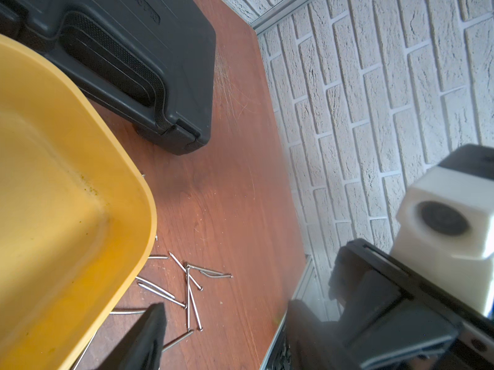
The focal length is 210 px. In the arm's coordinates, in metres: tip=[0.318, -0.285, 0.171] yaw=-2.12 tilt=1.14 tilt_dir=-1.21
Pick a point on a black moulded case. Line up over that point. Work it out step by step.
Black moulded case: at (129, 63)
Going straight down, the gripper lands at: (126, 293)
Offset right in the image: about -0.022 m
Offset up in the image: about 0.187 m
Image right, in the arm's axes = (cos(yaw), sin(yaw)) = (cos(-2.12), sin(-2.12)) = (-0.522, -0.853)
Image up, in the arm's axes = (-sin(yaw), cos(yaw)) = (0.853, -0.522)
Move = offset right * image right + offset up * image up = -0.022 * (-0.522, -0.853) + 0.187 * (0.853, -0.522) = (0.171, -0.079) m
New position = tip + move = (0.318, -0.285) + (0.171, -0.079) = (0.489, -0.364) m
Distance to move = sqrt(0.171^2 + (-0.079)^2) = 0.188 m
Lined up before moving (within 0.02 m)? 0.188 >= 0.02, so no
